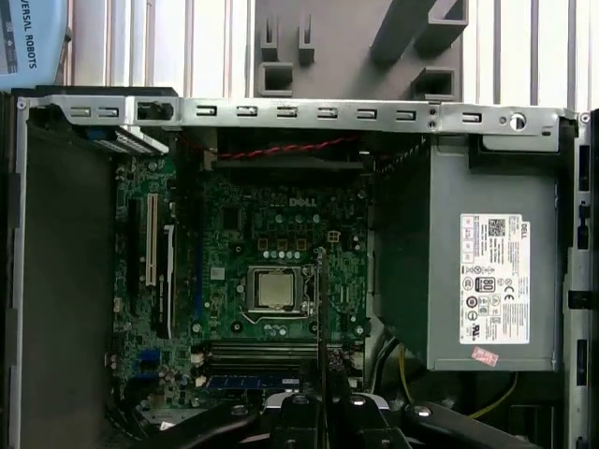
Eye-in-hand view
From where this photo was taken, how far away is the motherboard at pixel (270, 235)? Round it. 36 centimetres or so.
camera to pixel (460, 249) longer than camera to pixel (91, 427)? No
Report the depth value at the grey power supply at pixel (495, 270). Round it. It's about 22 centimetres away.
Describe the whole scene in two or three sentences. A camera looks down into an open desktop computer case lying on a work surface, with its internal parts exposed. Cables and electronic components fill the case, and a dark gripper reaches in from the bottom edge. Dark grey fixtures and a ribbed metallic surface can be seen beyond the top of the case.
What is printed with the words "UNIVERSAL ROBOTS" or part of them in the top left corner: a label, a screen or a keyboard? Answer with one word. Label
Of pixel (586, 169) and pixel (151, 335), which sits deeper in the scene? That would be pixel (151, 335).
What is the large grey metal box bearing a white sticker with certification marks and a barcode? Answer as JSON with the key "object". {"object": "power supply"}
